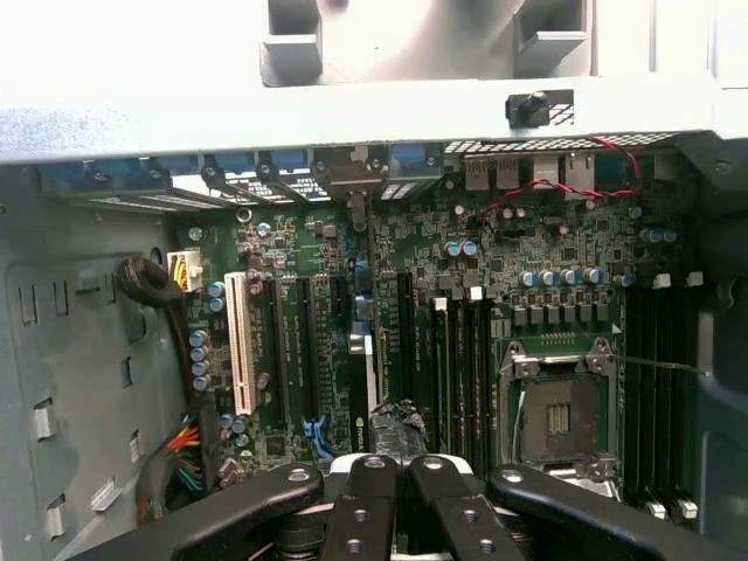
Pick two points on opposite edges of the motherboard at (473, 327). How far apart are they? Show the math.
Physical span ≈ 27.1 cm
Edge pixels: (192, 332), (625, 325)
Span in the image = sqrt((625 - 192)^2 + (332 - 325)^2) = 433 px
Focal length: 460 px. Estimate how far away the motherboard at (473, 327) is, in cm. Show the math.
Distance from the camera = focal length * physical span / span in the image = 460 * 27.1 / 433 = 28.8 cm
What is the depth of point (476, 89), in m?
0.129
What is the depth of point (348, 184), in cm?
17.3
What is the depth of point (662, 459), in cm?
29.7
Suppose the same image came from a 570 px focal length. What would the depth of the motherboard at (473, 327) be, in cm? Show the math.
Distance from the camera = focal length * physical span / span in the image = 570 * 27.1 / 433 = 35.7 cm
